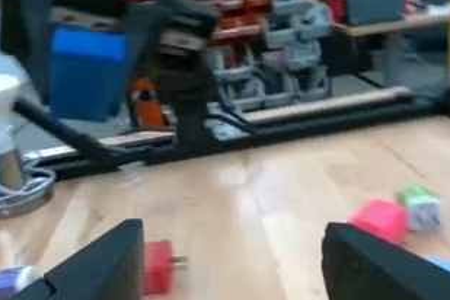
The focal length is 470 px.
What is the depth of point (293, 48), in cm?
218.9
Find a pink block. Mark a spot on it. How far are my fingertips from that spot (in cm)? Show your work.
Where the fingertips would meet: at (232, 238), depth: about 10.9 cm
Pink block: at (379, 219), depth: about 38.4 cm
Ahead = object depth - fingertip depth = 38.4 - 10.9 = 27.5 cm
Right of the fingertips: about 14.7 cm
Down from the fingertips: about 3.2 cm
Distance = sqrt(ahead^2 + right^2 + down^2) = sqrt(27.5^2 + 14.7^2 + 3.2^2) = 31.3 cm
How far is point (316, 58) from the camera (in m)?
2.201
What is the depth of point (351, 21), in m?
2.100
